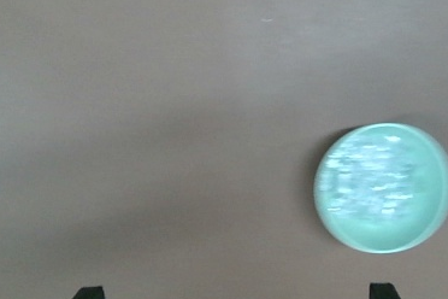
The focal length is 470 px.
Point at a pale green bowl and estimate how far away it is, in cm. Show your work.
Position in the image: (384, 177)
Opposite edges: (384, 123), (384, 252)
Apparent span = 252 - 123 = 129 px
Actual span ≈ 13.7 cm
Distance from the camera = focal length · actual span / apparent span = 470 · 13.7 / 129 = 49.9 cm
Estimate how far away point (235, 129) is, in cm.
51.4
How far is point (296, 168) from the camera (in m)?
0.52
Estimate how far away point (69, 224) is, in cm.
52.2
